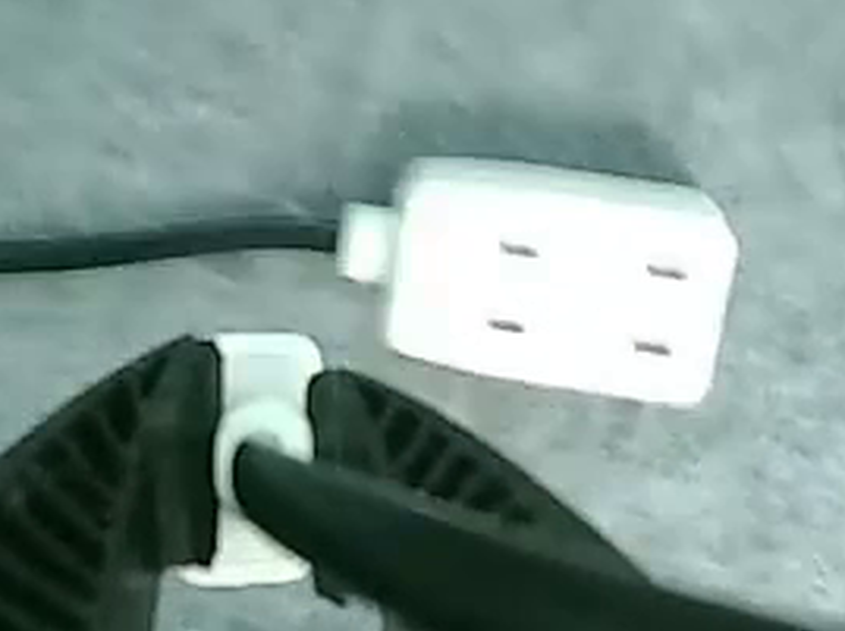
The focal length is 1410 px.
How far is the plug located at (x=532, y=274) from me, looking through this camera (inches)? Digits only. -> 8.4
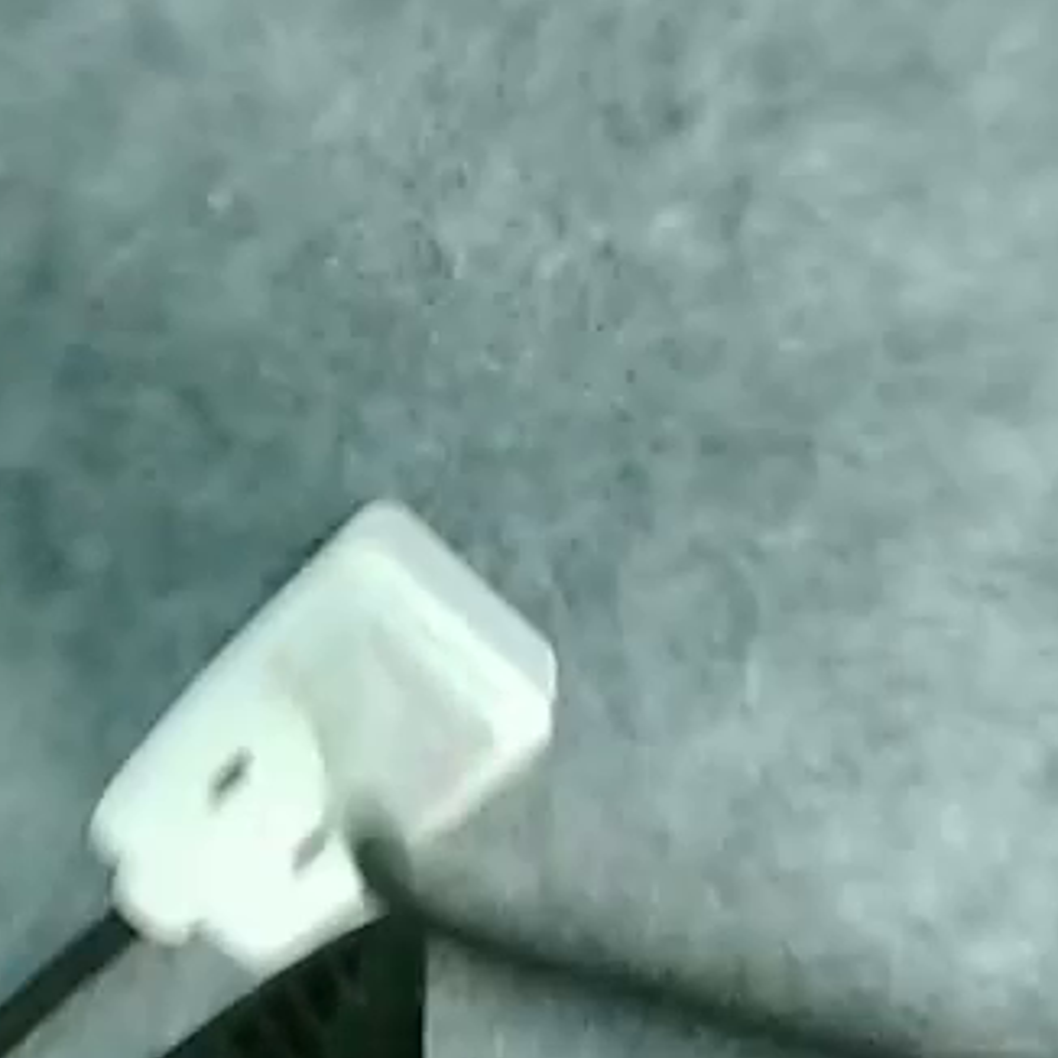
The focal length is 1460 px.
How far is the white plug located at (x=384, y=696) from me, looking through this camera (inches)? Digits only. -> 6.5
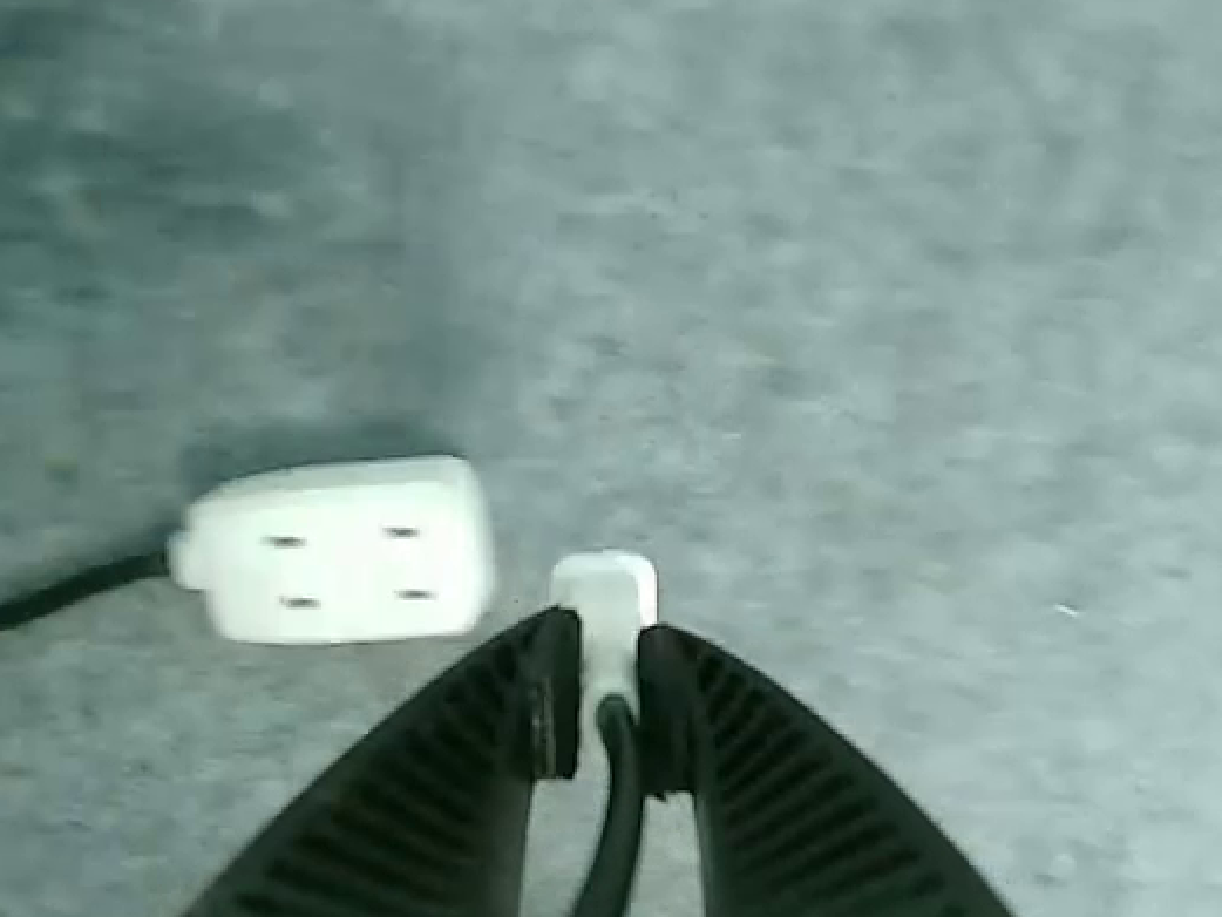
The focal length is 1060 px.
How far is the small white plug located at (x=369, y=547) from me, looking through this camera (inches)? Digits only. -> 7.6
